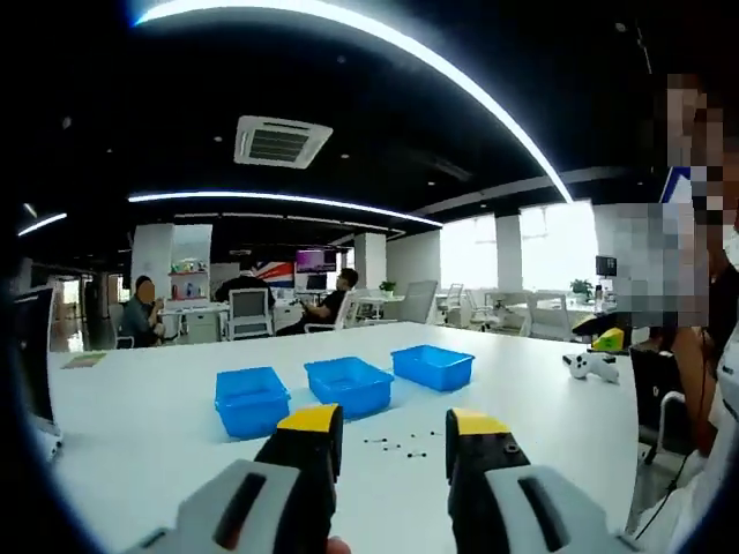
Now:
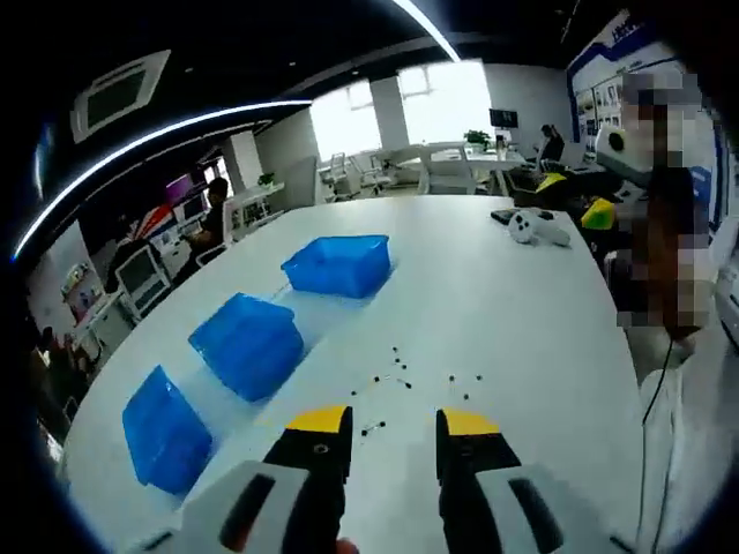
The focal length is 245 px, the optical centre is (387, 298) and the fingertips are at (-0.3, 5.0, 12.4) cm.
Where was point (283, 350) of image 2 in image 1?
[374, 399]
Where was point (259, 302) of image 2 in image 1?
[368, 366]
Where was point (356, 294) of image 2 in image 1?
[438, 388]
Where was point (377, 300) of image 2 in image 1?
[452, 396]
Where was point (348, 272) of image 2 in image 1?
[437, 372]
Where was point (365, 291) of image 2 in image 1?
[445, 388]
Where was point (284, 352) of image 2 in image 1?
[374, 401]
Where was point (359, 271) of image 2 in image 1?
[446, 374]
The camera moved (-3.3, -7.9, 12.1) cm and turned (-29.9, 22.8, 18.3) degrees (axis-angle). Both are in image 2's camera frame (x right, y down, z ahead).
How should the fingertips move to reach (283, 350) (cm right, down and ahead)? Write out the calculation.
Same point in image 1: (374, 399)
Lens distortion: small
Without the rotation = (374, 399) rotated by (29.9, -22.8, -18.3) degrees = (287, 284)
Parallax in y = 284 - 350 = -66 px
Pixels from centre = 284 - 298 = -14 px
Depth = (focal length · move down - pixels from centre · move ahead) / parallax = (245 · (-7.9) - (-14) · 12.1) / (-66) = (-1935.5 - (-169.4)) / (-66) = -1766.1 / (-66) = 26.8 cm
Right of the camera ≈ -12.4 cm
Down from the camera ≈ 6.2 cm
From the fingertips = (right, down, depth) - fingertips = (-12.4, 6.2, 26.8) - (-0.3, 5.0, 12.4) = (-12.1, 1.2, 14.4) cm
Between the fingers? no
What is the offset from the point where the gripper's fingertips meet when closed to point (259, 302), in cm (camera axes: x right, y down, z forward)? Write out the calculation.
Same point in image 1: (368, 366)
Lens distortion: small
Without the rotation = (368, 366) rotated by (29.9, -22.8, -18.3) degrees = (265, 256)
Parallax in y = 256 - 302 = -46 px
Pixels from centre = 256 - 298 = -42 px
Depth = (focal length · move down - pixels from centre · move ahead) / parallax = (245 · (-7.9) - (-42) · 12.1) / (-46) = (-1935.5 - (-508.2)) / (-46) = -1427.3 / (-46) = 31.0 cm
Right of the camera ≈ -18.0 cm
Down from the camera ≈ 0.6 cm
From the fingertips = (right, down, depth) - fingertips = (-18.0, 0.6, 31.0) - (-0.3, 5.0, 12.4) = (-17.7, -4.4, 18.6) cm
Between the fingers? no
